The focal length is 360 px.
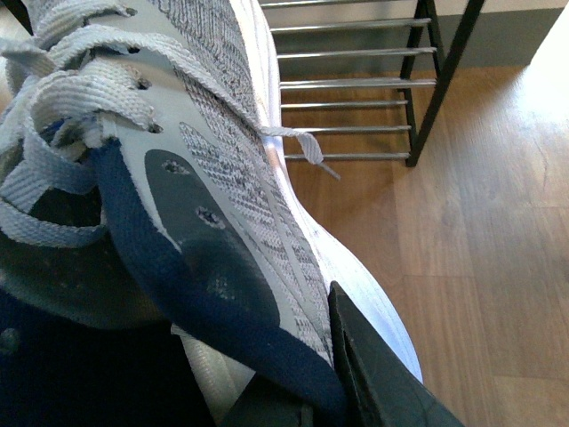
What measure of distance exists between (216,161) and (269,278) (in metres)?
0.03

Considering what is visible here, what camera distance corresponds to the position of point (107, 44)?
79 mm

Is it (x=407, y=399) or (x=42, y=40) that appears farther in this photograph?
(x=42, y=40)

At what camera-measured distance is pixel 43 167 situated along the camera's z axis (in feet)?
0.24

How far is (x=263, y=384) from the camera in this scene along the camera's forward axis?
0.204 ft

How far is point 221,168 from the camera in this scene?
0.267 feet

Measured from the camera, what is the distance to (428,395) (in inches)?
2.45

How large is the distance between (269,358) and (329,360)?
18 millimetres

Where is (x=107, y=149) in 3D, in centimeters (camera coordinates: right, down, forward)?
(-3.3, -1.3, 6.6)

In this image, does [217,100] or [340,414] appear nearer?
[340,414]

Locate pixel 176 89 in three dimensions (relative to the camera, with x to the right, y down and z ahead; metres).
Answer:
(-0.025, -0.031, 0.084)

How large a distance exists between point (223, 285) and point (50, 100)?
1.96 inches

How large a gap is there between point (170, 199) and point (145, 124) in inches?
0.72

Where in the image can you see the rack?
(356, 84)

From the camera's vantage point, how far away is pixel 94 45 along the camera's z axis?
3.09 inches

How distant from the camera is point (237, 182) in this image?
84 mm

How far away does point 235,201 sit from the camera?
78 millimetres
